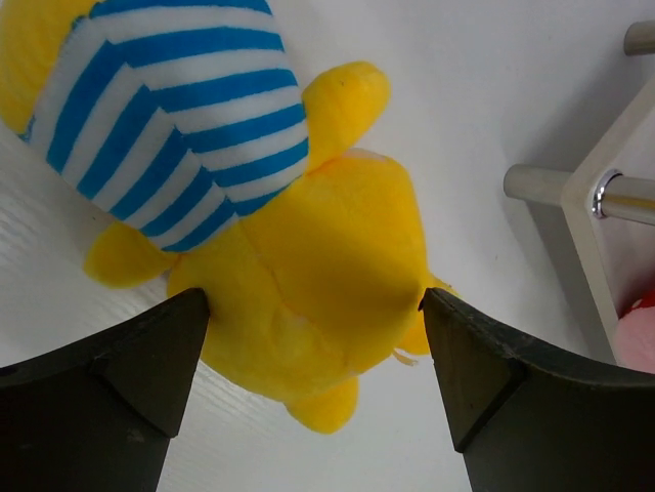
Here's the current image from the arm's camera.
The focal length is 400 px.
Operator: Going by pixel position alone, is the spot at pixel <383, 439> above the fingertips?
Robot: No
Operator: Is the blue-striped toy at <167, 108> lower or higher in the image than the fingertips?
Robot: Higher
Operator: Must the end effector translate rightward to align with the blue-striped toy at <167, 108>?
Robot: No
